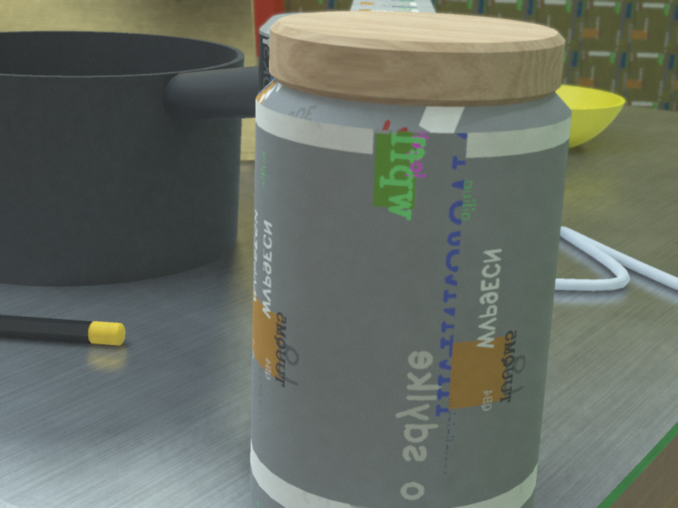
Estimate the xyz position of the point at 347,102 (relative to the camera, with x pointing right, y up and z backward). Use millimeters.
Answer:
(2, 36, -273)

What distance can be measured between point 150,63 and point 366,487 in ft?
1.34

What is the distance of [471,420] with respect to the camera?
0.955 feet

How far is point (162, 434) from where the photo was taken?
38.4 centimetres

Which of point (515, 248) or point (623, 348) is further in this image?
point (623, 348)

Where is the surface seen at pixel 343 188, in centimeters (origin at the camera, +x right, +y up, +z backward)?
(0.1, 1.5, -27.4)

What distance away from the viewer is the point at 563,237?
624 millimetres

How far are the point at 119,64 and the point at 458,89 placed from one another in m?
0.42

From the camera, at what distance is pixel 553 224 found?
0.966 ft

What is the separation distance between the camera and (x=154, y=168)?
0.52 metres

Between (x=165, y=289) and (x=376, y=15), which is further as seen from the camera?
(x=165, y=289)

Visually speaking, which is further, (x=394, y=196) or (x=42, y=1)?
(x=42, y=1)

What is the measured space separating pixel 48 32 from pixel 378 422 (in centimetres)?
42.8

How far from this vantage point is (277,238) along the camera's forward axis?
292mm

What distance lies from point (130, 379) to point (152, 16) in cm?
34.6

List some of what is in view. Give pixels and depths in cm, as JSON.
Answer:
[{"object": "jar", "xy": [404, 259], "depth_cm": 27.5}]

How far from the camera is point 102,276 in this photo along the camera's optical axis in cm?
52.5

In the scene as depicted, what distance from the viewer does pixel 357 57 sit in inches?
10.53
